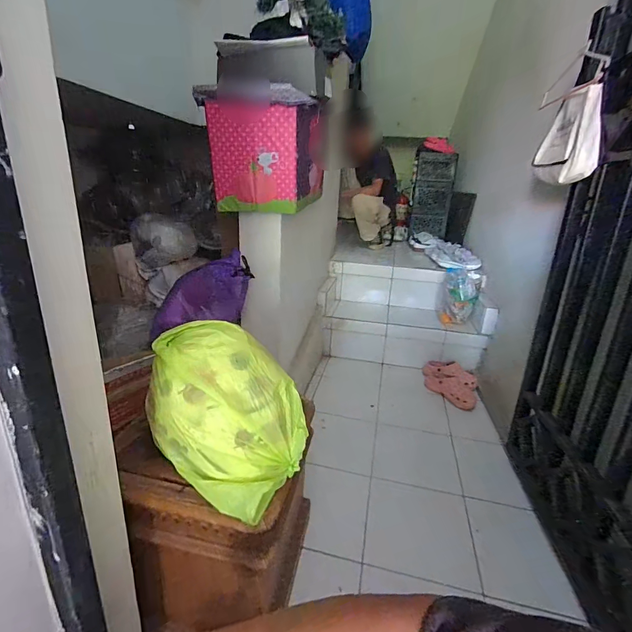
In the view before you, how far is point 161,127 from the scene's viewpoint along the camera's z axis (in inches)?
55.50

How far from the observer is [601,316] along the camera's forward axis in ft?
2.311

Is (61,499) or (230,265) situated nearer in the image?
(61,499)

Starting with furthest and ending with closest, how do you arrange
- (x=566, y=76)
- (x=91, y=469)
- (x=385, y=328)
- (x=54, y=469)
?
(x=385, y=328) → (x=566, y=76) → (x=91, y=469) → (x=54, y=469)

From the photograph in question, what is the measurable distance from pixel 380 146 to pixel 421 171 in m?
0.311

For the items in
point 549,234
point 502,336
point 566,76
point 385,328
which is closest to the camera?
point 566,76

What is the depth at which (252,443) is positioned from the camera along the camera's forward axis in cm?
56.2

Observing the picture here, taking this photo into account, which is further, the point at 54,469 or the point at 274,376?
the point at 274,376

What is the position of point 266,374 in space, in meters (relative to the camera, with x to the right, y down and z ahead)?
(-0.085, 0.099, 0.611)

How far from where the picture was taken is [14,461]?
36.8cm

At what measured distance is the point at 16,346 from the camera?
1.060 feet

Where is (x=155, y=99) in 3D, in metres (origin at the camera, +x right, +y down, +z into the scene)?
(-0.641, -0.865, 1.358)

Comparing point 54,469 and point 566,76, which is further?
point 566,76

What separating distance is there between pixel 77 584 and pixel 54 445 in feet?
0.608

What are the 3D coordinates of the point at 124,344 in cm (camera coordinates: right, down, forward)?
(-52.1, 7.5, 96.0)

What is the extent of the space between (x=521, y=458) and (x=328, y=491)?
0.655 metres

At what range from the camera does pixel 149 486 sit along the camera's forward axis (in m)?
0.586

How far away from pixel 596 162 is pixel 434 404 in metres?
0.929

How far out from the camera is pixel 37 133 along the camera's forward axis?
33.2 centimetres

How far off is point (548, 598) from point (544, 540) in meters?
0.116

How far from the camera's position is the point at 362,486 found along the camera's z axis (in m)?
1.181

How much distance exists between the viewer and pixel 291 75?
2.995ft

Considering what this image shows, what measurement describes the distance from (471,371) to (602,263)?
0.785m
